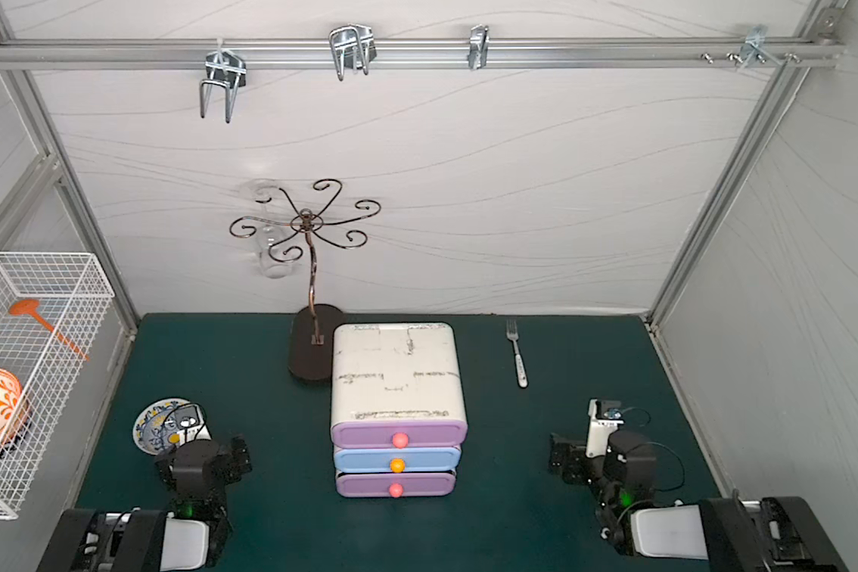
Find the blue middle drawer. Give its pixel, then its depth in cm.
(346, 460), 86.8 cm
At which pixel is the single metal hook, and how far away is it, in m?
(479, 49), 0.800 m
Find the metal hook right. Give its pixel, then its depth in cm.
(753, 46), 78.4 cm
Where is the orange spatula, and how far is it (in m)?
(23, 307), 0.795 m
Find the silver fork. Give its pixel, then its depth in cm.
(512, 326), 121.5 cm
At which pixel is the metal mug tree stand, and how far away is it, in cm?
(316, 332), 114.4 cm
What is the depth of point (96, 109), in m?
0.90
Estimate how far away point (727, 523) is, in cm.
50.7
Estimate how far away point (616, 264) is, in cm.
116.3
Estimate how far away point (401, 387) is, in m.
0.83
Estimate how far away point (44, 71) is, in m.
0.86
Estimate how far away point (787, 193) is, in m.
0.90
